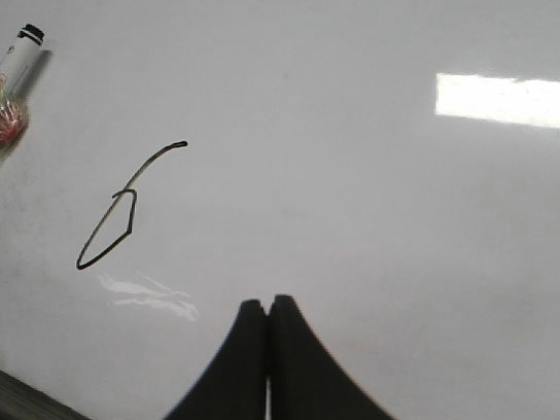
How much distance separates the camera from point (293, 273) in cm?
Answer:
Close to 24.4 cm.
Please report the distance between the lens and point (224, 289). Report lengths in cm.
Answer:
It's 25.7 cm away.
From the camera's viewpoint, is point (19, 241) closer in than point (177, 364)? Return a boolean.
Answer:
false
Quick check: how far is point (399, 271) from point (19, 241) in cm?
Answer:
Approximately 24.1 cm.
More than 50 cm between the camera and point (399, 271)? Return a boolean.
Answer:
false
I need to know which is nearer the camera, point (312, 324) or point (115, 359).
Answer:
The nearer one is point (312, 324).
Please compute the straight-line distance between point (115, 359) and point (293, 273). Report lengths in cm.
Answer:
roughly 10.9 cm
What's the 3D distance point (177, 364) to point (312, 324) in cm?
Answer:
The distance is about 7.4 cm.
